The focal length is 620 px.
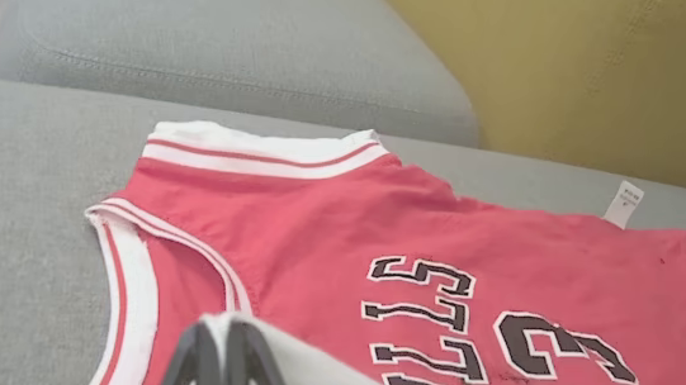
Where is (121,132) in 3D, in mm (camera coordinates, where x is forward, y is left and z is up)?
(412, 150, 42)

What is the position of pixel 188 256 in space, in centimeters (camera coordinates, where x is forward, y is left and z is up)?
(31.3, 7.9, -3.2)

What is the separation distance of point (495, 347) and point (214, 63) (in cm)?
43.4

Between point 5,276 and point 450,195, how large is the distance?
0.28 metres

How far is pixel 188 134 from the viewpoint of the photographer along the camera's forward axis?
0.38 metres

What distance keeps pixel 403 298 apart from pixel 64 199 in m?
0.19

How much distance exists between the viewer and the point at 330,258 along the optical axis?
1.154 ft

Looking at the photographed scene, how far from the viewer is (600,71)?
2.456ft

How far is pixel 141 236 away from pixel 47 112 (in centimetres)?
15.8

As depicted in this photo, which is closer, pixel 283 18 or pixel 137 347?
pixel 137 347

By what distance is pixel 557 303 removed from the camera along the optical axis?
390mm

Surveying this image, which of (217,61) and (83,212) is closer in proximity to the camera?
(83,212)

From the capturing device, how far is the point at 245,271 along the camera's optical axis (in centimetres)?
31.6

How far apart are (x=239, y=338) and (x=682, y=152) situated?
2.726 ft

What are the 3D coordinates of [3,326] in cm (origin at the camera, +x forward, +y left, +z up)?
(24.1, 14.5, -5.6)

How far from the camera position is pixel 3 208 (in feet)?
0.99

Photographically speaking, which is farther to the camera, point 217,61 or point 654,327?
point 217,61

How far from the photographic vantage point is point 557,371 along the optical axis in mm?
338

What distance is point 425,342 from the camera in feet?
1.05

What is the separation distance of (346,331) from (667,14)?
0.56 m

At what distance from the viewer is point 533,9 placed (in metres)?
0.82

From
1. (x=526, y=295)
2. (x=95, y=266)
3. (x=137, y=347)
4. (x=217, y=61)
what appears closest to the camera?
(x=137, y=347)

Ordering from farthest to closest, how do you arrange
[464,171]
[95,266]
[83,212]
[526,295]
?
[464,171], [526,295], [83,212], [95,266]
